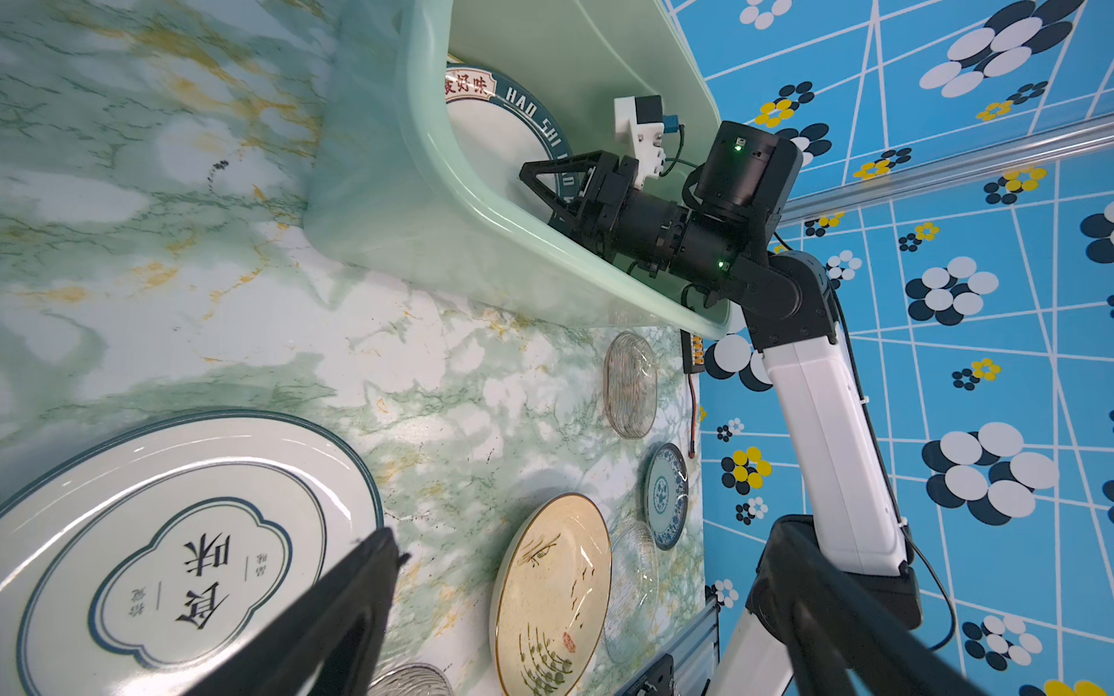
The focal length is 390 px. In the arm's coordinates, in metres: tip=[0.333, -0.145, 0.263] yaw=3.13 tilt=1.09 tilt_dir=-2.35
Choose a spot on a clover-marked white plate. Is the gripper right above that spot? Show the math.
Clover-marked white plate: pixel (172, 537)
Going straight down, the gripper lands at: (253, 471)
Error right in the image ≈ -0.030 m
Error up in the image ≈ -0.028 m
Image right, in the arm's axes = (cos(yaw), sin(yaw)) = (cos(3.13), sin(3.13)) = (-1.000, 0.012)
Image up, in the arm's axes = (-sin(yaw), cos(yaw)) = (-0.012, -1.000)
Move = error right × image right + error up × image up = -0.030 × (-1.000, 0.012) + (-0.028) × (-0.012, -1.000) = (0.030, 0.028) m
New position = tip + move = (0.333, -0.145) + (0.030, 0.028) = (0.363, -0.117) m
Length of the move = √(0.030² + 0.028²) = 0.041 m
Lined up (within 0.02 m)? 0.041 ≥ 0.02, so no
